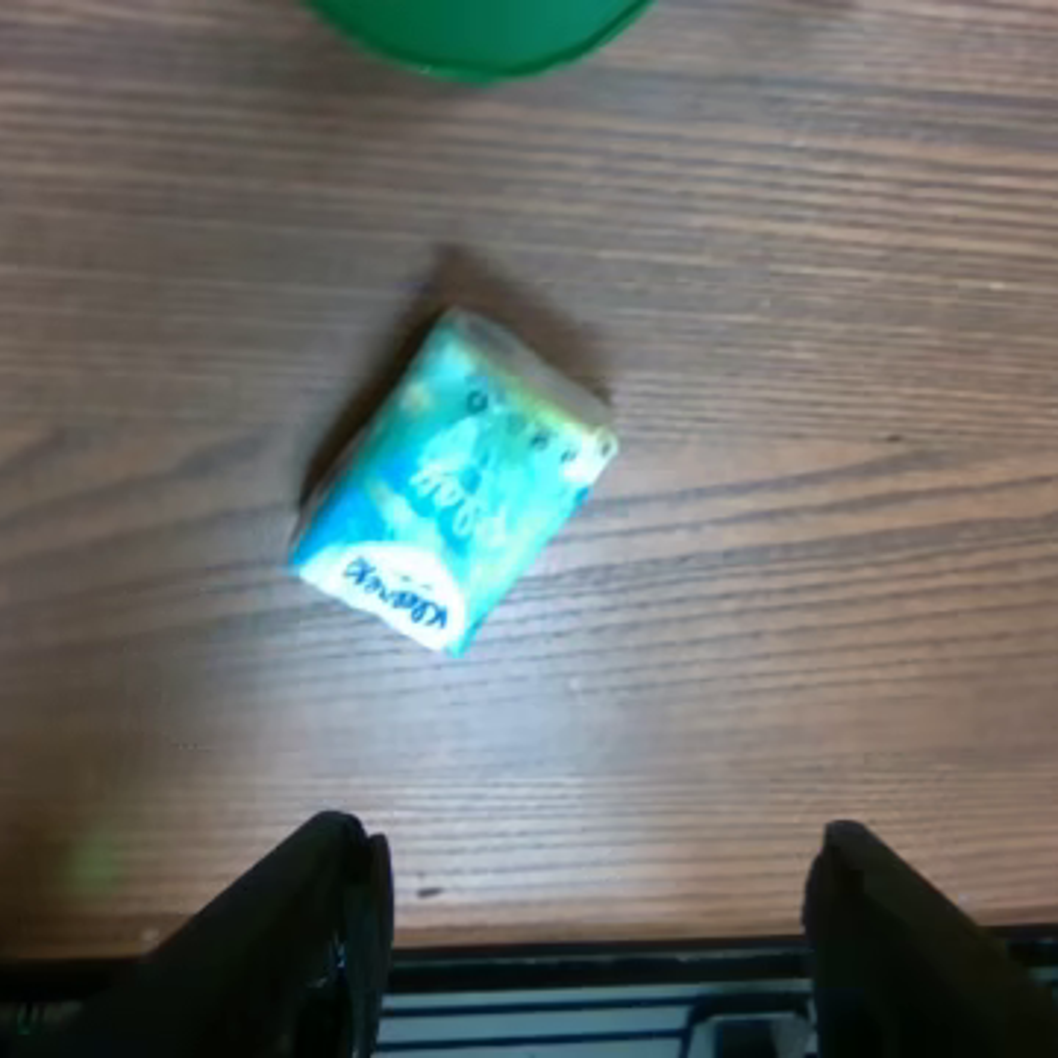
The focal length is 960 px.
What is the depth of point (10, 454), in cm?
23.9
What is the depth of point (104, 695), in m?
0.280
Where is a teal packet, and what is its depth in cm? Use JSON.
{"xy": [480, 454], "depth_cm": 22.1}
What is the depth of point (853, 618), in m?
0.291
